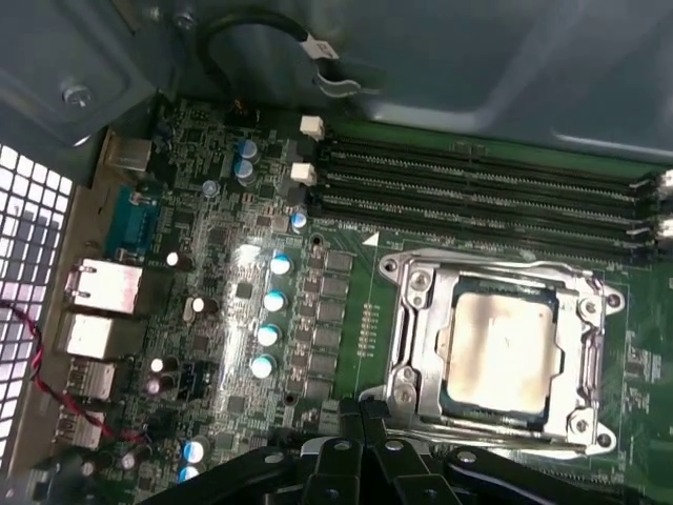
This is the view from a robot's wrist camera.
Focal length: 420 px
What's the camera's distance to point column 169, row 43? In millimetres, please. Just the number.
139
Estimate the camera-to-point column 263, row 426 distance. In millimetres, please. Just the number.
169
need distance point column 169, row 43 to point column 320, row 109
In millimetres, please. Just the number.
67
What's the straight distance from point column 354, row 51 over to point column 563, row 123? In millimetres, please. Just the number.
90
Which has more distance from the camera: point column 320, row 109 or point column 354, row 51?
point column 320, row 109
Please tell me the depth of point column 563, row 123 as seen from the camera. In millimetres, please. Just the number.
169
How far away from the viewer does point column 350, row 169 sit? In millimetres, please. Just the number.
182
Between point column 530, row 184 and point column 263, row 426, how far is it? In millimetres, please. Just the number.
152
